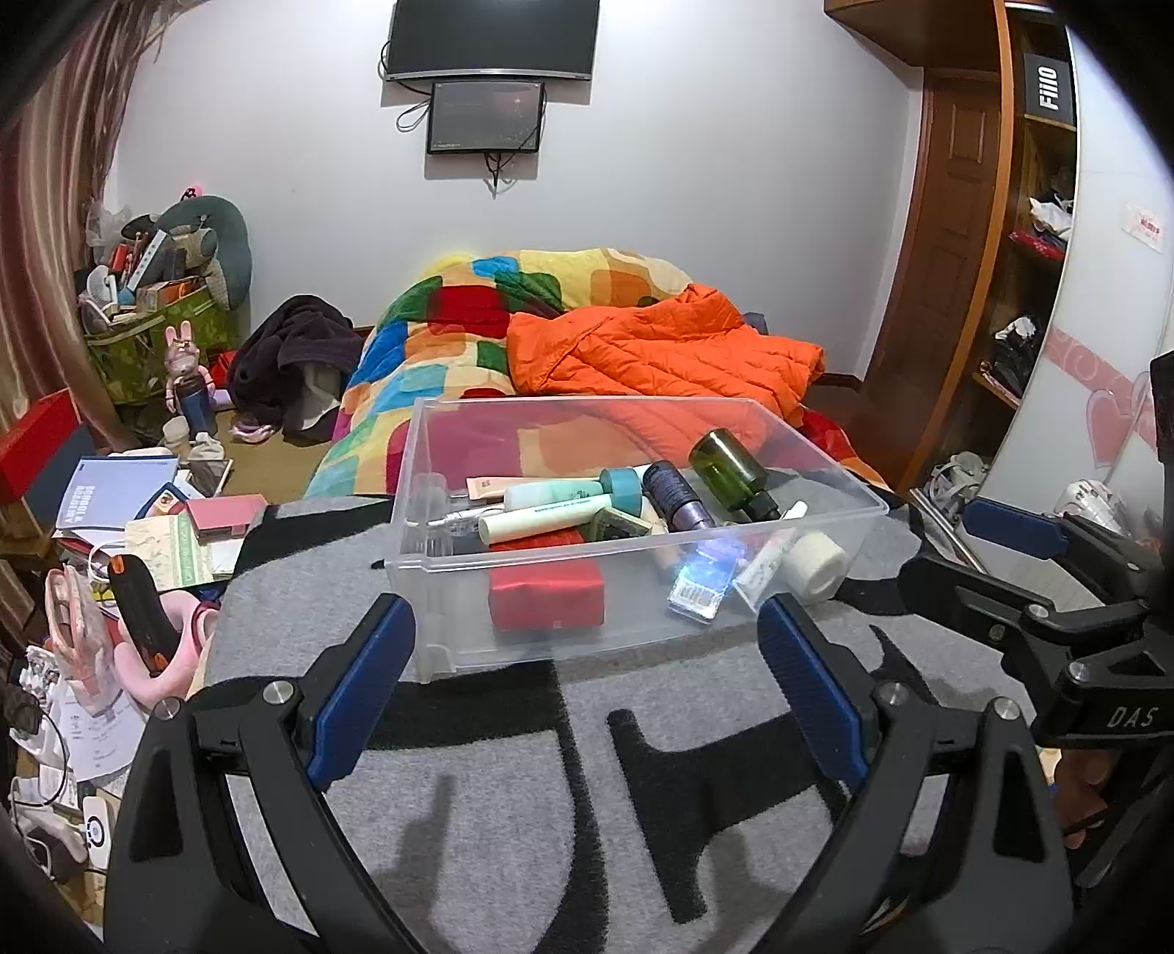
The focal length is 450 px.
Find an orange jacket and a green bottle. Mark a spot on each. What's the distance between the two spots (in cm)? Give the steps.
Orange jacket: at (660, 353), depth: about 63.2 cm
Green bottle: at (733, 467), depth: about 31.6 cm
Gap in the image plane: about 17.0 cm
Depth gap = 63.2 - 31.6 = 31.6 cm
Total distance = sqrt(gap in the image plane^2 + depth gap^2) = sqrt(17.0^2 + 31.6^2) = 35.9 cm
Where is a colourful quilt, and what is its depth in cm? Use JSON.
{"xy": [456, 323], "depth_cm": 77.6}
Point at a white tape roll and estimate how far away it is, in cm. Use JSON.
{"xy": [821, 563], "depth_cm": 22.6}
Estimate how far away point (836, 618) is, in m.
0.236
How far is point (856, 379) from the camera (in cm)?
230.1
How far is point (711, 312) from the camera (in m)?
0.731
